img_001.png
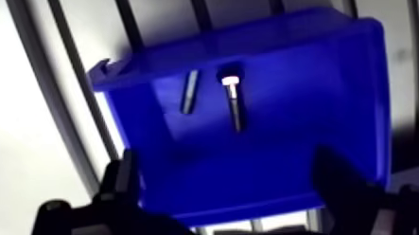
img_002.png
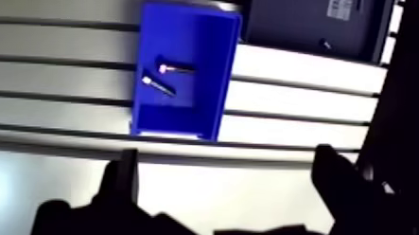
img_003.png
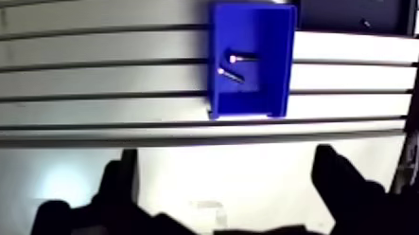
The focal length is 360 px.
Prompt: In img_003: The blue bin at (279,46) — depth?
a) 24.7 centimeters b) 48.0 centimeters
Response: b

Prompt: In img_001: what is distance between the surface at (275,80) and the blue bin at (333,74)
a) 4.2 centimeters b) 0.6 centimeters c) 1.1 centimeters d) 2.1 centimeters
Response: a

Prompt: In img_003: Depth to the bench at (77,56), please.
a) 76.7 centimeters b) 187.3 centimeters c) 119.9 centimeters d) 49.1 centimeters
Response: d

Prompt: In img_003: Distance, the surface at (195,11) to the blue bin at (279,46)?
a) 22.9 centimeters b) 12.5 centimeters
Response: b

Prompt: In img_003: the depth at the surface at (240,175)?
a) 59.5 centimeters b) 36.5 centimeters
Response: a

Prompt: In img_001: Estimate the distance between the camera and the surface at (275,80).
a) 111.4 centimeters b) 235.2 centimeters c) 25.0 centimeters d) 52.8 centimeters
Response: c

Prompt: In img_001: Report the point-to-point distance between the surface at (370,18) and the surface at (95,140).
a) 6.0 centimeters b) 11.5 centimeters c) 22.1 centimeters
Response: c

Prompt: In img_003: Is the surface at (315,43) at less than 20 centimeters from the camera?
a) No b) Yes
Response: a

